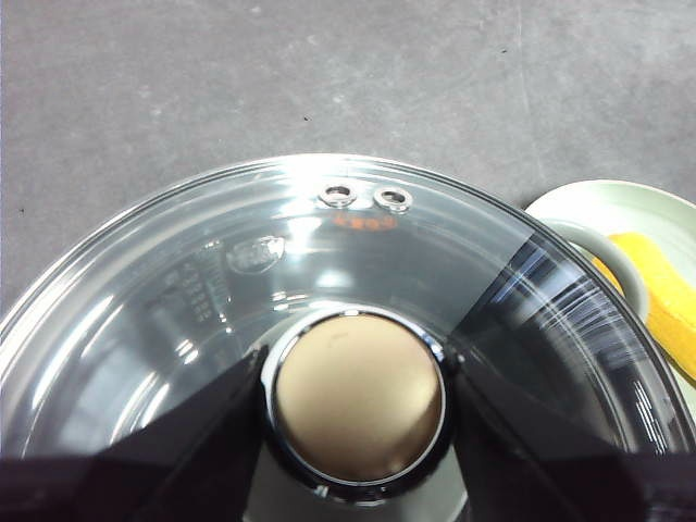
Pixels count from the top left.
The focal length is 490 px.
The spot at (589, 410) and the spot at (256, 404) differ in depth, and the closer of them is the spot at (256, 404).
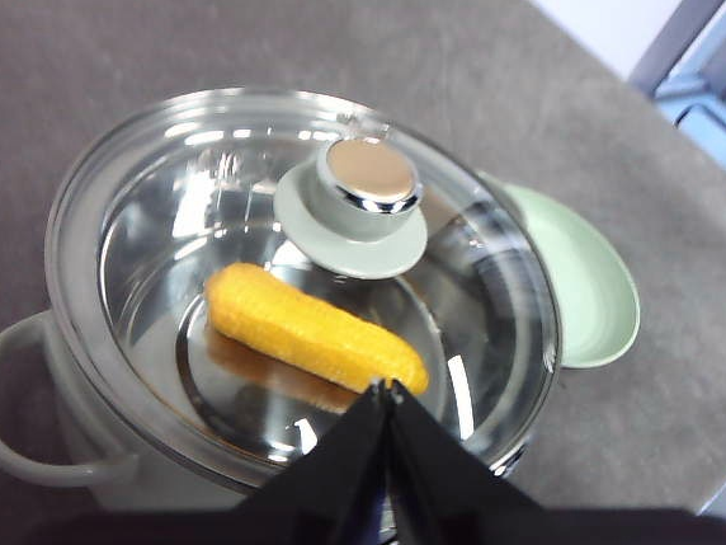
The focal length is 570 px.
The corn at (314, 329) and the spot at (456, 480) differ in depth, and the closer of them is the spot at (456, 480).
